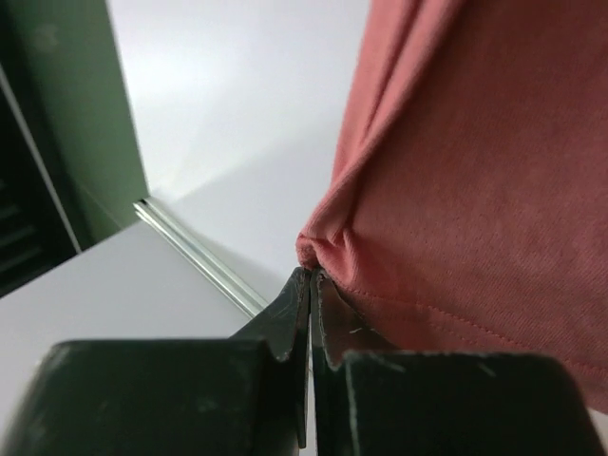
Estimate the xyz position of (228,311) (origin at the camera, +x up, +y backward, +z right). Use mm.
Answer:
(-148, -668, -145)

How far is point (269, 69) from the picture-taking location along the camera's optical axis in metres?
0.35

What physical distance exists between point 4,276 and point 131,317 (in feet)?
10.12

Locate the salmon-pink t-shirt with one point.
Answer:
(474, 190)

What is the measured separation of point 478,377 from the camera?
0.03m

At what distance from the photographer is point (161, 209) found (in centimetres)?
72.7

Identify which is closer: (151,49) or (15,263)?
(151,49)

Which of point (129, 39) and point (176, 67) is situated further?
point (129, 39)

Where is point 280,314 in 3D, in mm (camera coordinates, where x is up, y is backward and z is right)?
(-22, -95, -7)

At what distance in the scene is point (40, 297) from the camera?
26.30 inches

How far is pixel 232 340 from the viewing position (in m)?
0.04

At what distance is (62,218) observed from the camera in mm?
3123

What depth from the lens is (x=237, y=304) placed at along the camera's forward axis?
672 mm

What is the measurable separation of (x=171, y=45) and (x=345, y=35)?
0.26 meters

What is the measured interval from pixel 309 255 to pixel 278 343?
7.7 cm

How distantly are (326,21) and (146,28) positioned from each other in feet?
0.95

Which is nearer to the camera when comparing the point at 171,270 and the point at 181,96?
the point at 181,96

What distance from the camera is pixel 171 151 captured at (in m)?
0.57
